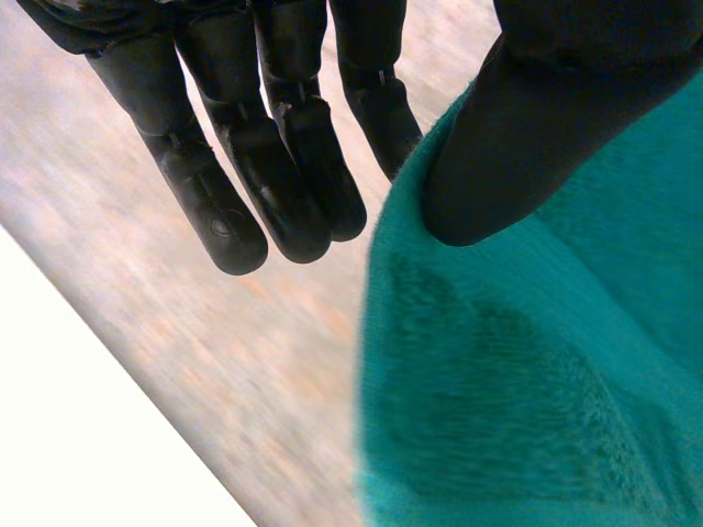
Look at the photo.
The scene depth at the spot at (91,105) is 72.8 cm.
The spot at (236,463) lies at roughly 59.0 cm from the camera.
The spot at (44,422) and the spot at (68,202) differ in depth, and the closer of them is the spot at (44,422).
The range from the camera to the spot at (34,417) is 59.8 cm.
The camera sees the spot at (153,189) at a depth of 68.0 cm.
From the lens, the spot at (110,360) is about 65.2 cm away.
